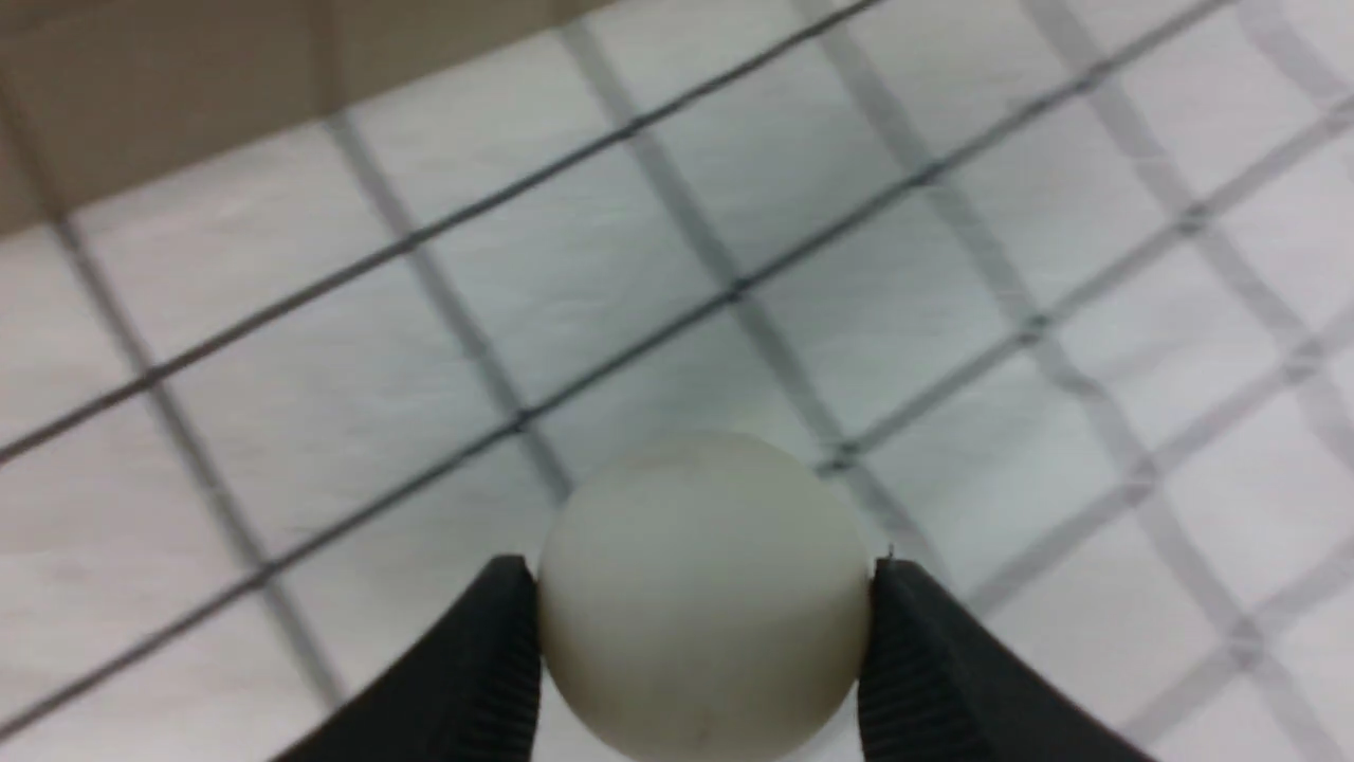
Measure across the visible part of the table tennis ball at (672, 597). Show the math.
Physical size ≈ 3.9 cm
Edge pixels: (540, 597), (867, 597)
Size in pixels = 867 - 540 = 327 px
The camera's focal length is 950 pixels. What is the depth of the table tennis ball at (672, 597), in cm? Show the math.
Distance = focal length × physical size / size in pixels = 950 × 3.9 / 327 = 11.3 cm
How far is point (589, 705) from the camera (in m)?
0.11
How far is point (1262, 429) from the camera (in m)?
0.21
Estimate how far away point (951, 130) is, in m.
0.21
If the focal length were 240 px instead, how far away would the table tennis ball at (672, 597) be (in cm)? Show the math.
Distance = focal length × physical size / size in pixels = 240 × 3.9 / 327 = 2.9 cm
